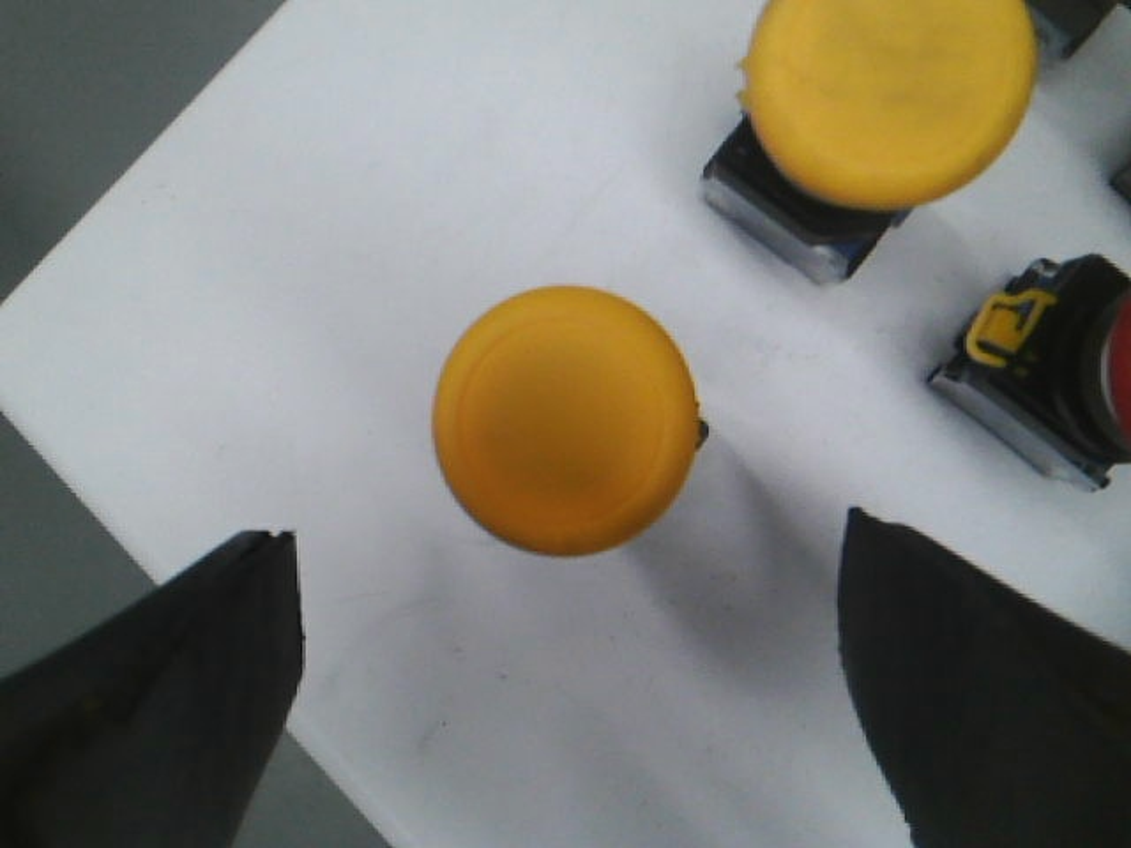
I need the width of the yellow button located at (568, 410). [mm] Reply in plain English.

The width across the yellow button located at (568, 410) works out to 38 mm.

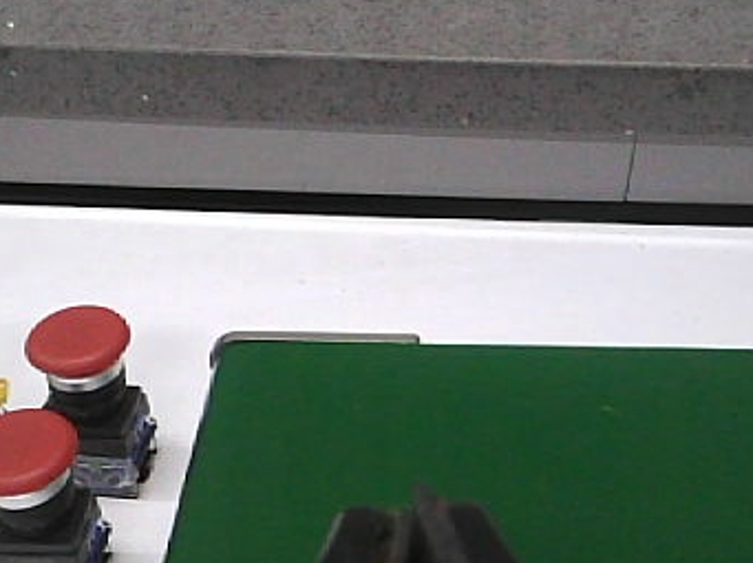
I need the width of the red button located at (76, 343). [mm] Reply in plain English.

The width across the red button located at (76, 343) works out to 37 mm.

